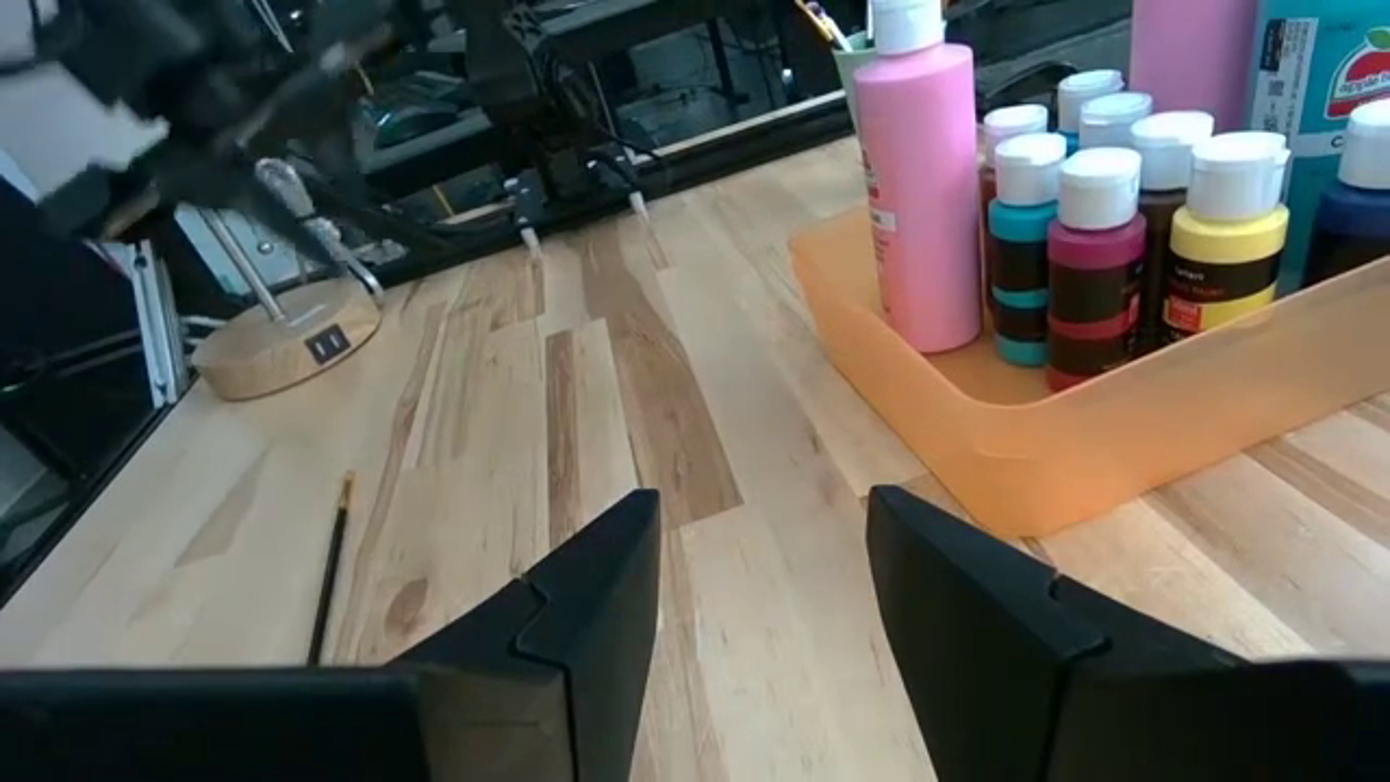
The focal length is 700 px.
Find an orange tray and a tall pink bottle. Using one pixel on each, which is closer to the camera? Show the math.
Orange tray: at (1039, 455), depth: about 22.2 cm
Tall pink bottle: at (915, 90), depth: about 28.5 cm
Depths: 22.2 < 28.5
Closer: orange tray
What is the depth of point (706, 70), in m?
4.25
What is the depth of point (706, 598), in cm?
26.6
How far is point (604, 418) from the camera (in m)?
0.39
